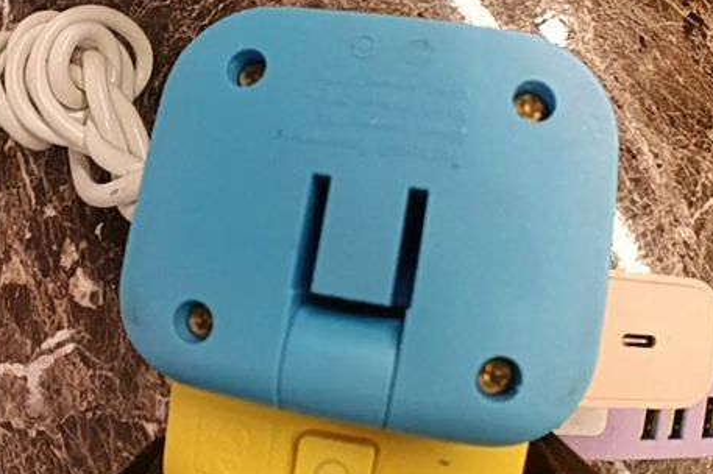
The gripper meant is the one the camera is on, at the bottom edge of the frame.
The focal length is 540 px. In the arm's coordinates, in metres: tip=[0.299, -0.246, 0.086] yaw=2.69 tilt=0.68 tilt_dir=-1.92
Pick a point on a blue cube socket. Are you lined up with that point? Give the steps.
Blue cube socket: pixel (372, 234)
Where the gripper would land if lowered vertically: (355, 465)
Offset right in the picture ≈ 0.005 m
Offset up in the picture ≈ 0.039 m
Picture right, in the arm's axes = (cos(yaw), sin(yaw)) = (cos(2.69), sin(2.69)) = (-0.900, 0.436)
Picture up, in the arm's axes = (-sin(yaw), cos(yaw)) = (-0.436, -0.900)
Move = offset right × picture right + offset up × picture up = 0.005 × (-0.900, 0.436) + 0.039 × (-0.436, -0.900) = (-0.022, -0.033) m
Goal = tip + move = (0.299, -0.246) + (-0.022, -0.033) = (0.277, -0.279) m
Distance to move = √((-0.022)² + (-0.033)²) = 0.040 m
Lined up (within 0.02 m)? 0.040 ≥ 0.02, so no
